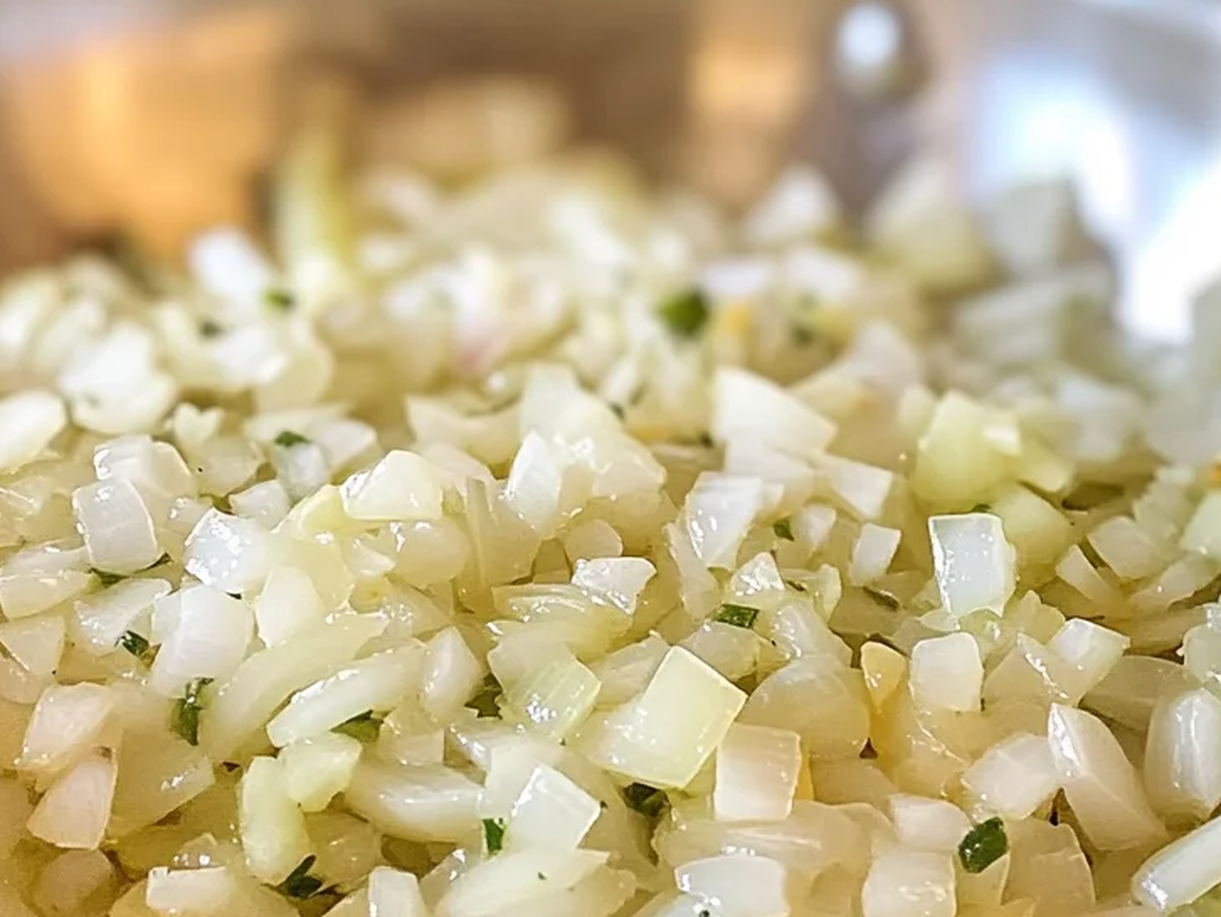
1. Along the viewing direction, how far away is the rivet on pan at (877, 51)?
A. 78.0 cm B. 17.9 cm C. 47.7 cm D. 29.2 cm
C.
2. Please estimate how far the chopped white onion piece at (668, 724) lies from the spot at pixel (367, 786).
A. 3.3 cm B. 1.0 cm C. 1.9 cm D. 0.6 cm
A.
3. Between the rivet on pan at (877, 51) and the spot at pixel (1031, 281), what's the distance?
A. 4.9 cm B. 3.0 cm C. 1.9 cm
A.
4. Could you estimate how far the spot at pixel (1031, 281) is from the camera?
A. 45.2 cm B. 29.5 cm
A.
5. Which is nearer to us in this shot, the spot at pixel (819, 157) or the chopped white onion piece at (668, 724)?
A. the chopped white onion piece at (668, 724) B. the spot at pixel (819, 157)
A.
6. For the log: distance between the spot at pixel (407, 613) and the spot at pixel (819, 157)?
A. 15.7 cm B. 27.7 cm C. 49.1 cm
A.
